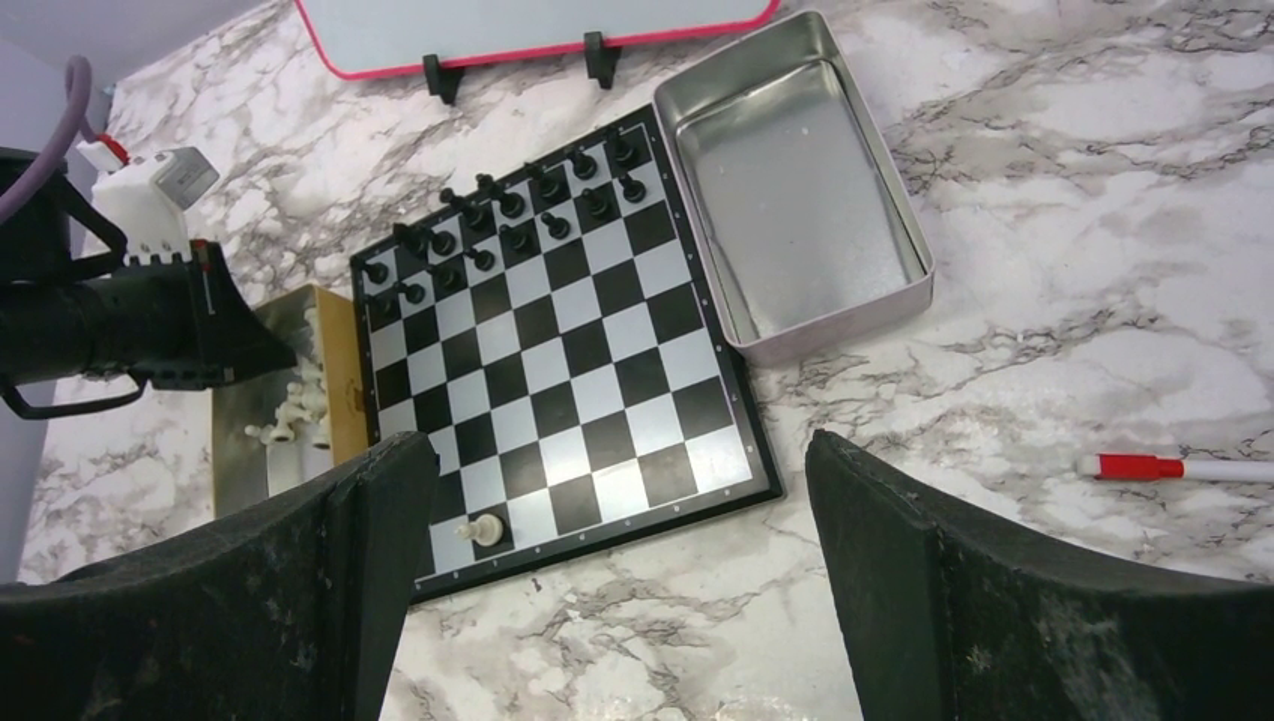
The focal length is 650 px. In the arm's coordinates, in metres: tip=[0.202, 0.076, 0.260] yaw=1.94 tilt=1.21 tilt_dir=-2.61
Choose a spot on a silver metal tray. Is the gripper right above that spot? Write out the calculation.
Silver metal tray: at (807, 229)
Where the gripper would land: (801, 517)
Gap right in the picture ≈ 0.018 m
Gap up in the picture ≈ 0.173 m
Picture right, in the arm's axes = (cos(yaw), sin(yaw)) = (cos(1.94), sin(1.94)) = (-0.361, 0.933)
Picture up, in the arm's axes = (-sin(yaw), cos(yaw)) = (-0.933, -0.361)
Move = gap right × picture right + gap up × picture up = 0.018 × (-0.361, 0.933) + 0.173 × (-0.933, -0.361) = (-0.168, -0.046) m
New position = tip + move = (0.202, 0.076) + (-0.168, -0.046) = (0.034, 0.030) m
Distance to move = √((-0.168)² + (-0.046)²) = 0.174 m
Lined up (within 0.02 m)? 0.174 ≥ 0.02, so no
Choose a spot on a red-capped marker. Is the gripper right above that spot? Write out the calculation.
Red-capped marker: at (1112, 466)
Where the gripper would land: (801, 517)
Gap right in the picture ≈ 0.150 m
Gap up in the picture ≈ 0.018 m
Picture right, in the arm's axes = (cos(yaw), sin(yaw)) = (cos(1.94), sin(1.94)) = (-0.361, 0.933)
Picture up, in the arm's axes = (-sin(yaw), cos(yaw)) = (-0.933, -0.361)
Move = gap right × picture right + gap up × picture up = 0.150 × (-0.361, 0.933) + 0.018 × (-0.933, -0.361) = (-0.071, 0.133) m
New position = tip + move = (0.202, 0.076) + (-0.071, 0.133) = (0.131, 0.209) m
Distance to move = √((-0.071)² + 0.133²) = 0.151 m
Lined up (within 0.02 m)? 0.151 ≥ 0.02, so no
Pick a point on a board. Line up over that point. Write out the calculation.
Board: at (564, 371)
Where the gripper would land: (801, 517)
Gap right in the picture ≈ -0.144 m
Gap up in the picture ≈ 0.096 m
Picture right, in the arm's axes = (cos(yaw), sin(yaw)) = (cos(1.94), sin(1.94)) = (-0.361, 0.933)
Picture up, in the arm's axes = (-sin(yaw), cos(yaw)) = (-0.933, -0.361)
Move = gap right × picture right + gap up × picture up = -0.144 × (-0.361, 0.933) + 0.096 × (-0.933, -0.361) = (-0.038, -0.169) m
New position = tip + move = (0.202, 0.076) + (-0.038, -0.169) = (0.164, -0.093) m
Distance to move = √((-0.038)² + (-0.169)²) = 0.173 m
Lined up before the move (within 0.02 m)? 0.173 ≥ 0.02, so no
